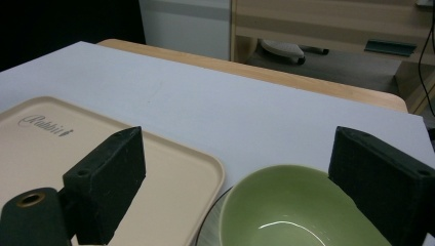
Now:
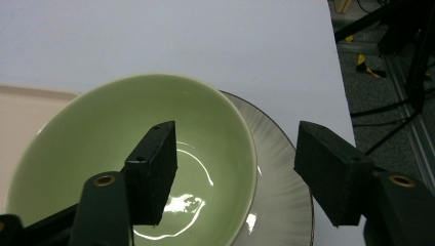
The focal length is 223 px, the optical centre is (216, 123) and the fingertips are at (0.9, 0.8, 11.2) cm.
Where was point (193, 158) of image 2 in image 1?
[311, 235]
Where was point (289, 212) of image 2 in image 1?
out of view
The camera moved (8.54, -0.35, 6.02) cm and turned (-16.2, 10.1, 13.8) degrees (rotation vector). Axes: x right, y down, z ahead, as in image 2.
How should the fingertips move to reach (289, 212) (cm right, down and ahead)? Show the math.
Same point in image 1: out of view, so can't triangulate
Depth by eye: about 14.4 cm
Right of the camera = (x - centre x) * depth / focal length = (289 - 216) * 14.4 / 223 = 4.7 cm
Down from the camera = (y - centre y) * depth / focal length = (212 - 123) * 14.4 / 223 = 5.7 cm
From the fingertips = (right, down, depth) - fingertips = (4.7, 5.7, 14.4) - (0.9, 0.8, 11.2) = (3.8, 4.9, 3.2) cm
Between the fingers? no
